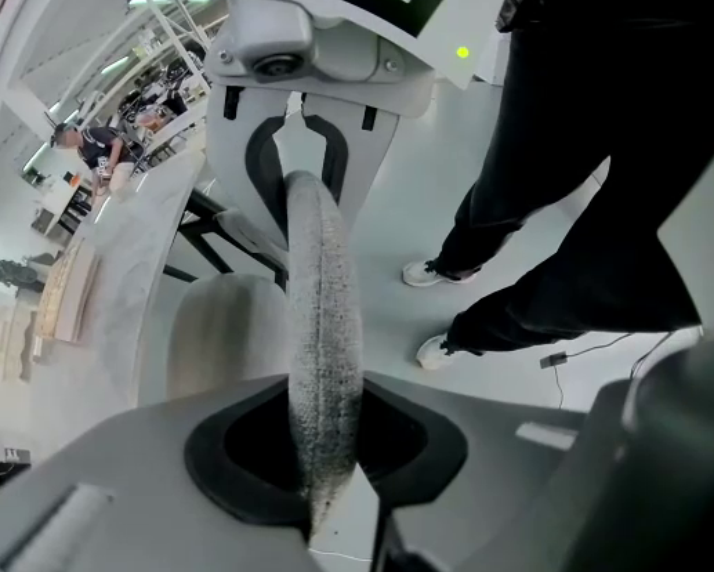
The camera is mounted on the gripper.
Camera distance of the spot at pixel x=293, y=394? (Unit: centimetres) The depth is 7.6cm.
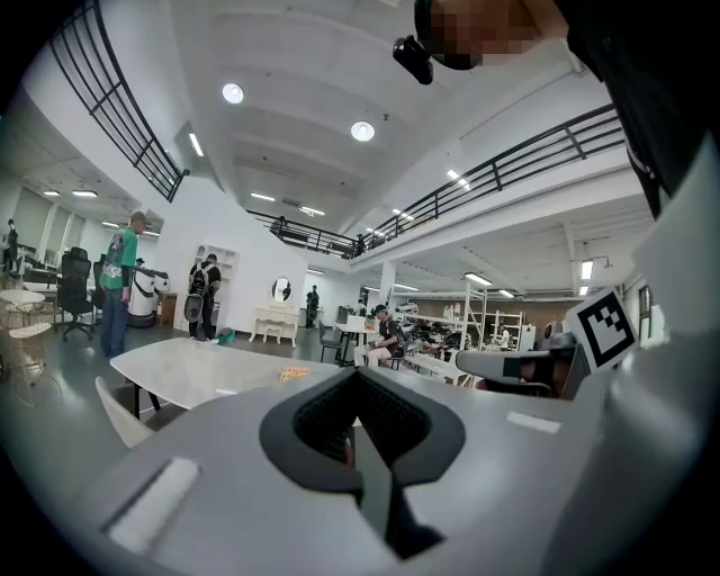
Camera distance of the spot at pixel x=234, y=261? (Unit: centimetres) The depth is 322.1cm.
